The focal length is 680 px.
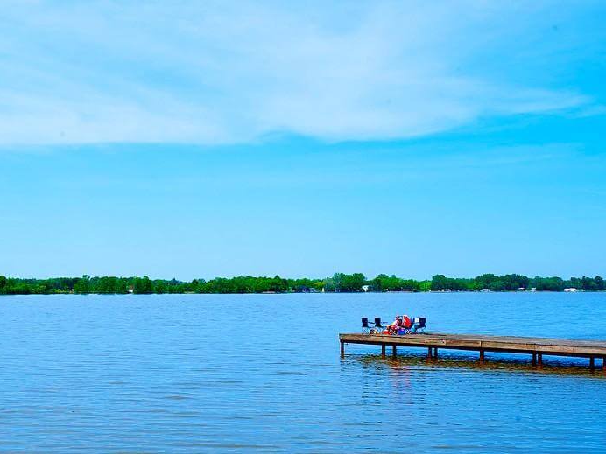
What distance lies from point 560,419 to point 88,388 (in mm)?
19911

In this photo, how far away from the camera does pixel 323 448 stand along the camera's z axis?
786 inches

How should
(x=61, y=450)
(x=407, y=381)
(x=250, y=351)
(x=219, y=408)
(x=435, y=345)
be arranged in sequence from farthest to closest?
(x=250, y=351) > (x=435, y=345) > (x=407, y=381) > (x=219, y=408) > (x=61, y=450)

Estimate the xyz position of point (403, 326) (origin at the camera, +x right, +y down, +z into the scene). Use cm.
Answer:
(642, 640, 4362)

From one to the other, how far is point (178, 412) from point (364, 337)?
19177 mm

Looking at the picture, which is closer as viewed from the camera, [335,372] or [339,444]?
[339,444]

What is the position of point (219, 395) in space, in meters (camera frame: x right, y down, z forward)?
(-3.51, 7.10, 28.61)

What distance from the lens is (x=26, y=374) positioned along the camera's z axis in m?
35.8

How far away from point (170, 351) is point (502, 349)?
23172 millimetres

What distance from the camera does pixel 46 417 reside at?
79.6 ft

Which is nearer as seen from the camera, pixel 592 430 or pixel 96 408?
pixel 592 430

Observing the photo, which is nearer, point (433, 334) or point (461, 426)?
point (461, 426)

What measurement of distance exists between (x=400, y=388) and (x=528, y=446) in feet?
35.4

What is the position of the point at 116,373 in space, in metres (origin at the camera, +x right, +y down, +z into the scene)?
(-9.87, 7.77, 35.97)

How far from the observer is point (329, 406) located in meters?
26.3

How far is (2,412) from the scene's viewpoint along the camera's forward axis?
82.6ft

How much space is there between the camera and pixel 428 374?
35.4m

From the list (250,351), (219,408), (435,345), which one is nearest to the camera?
(219,408)

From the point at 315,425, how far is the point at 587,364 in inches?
906

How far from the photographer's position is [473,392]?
2955 cm

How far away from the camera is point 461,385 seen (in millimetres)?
31577

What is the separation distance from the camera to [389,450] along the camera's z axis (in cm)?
1972

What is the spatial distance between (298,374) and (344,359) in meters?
7.52
